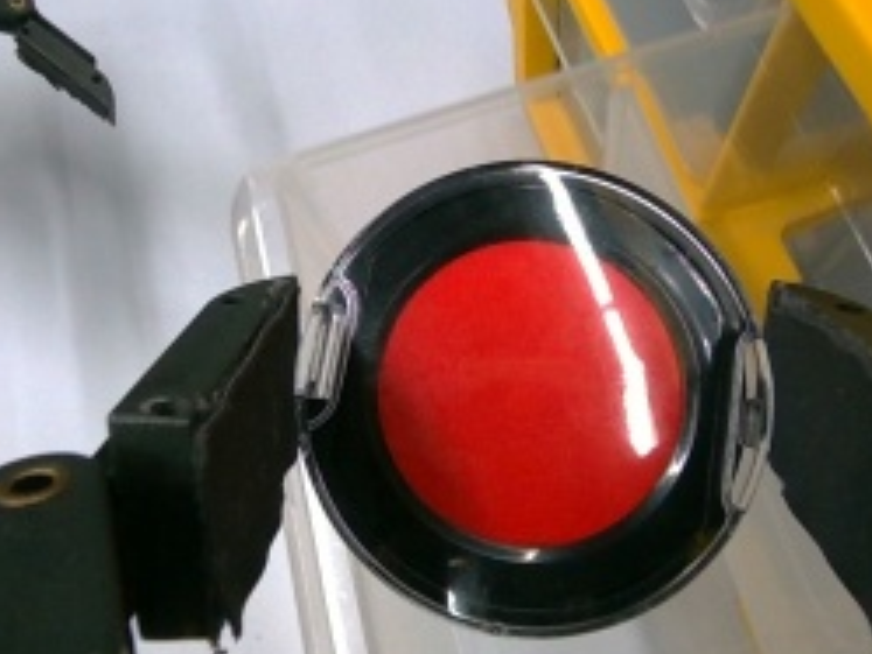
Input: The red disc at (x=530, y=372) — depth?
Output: About 95 mm.
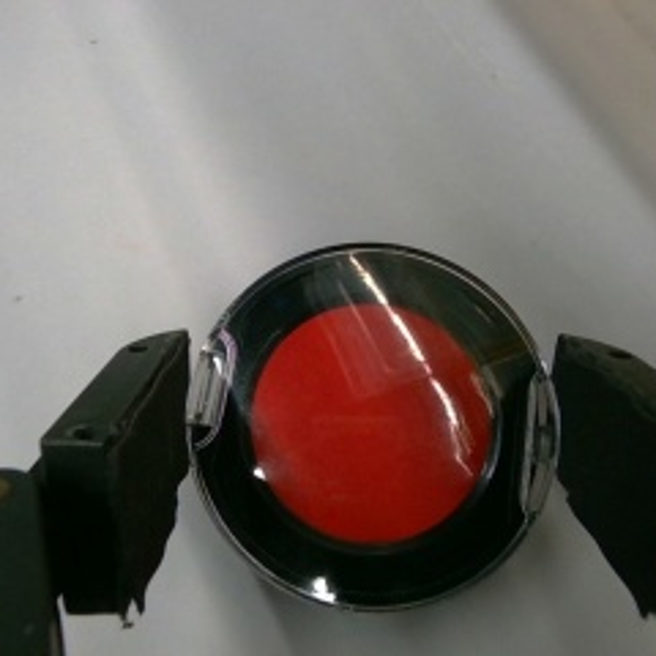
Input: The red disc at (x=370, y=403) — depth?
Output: About 89 mm.
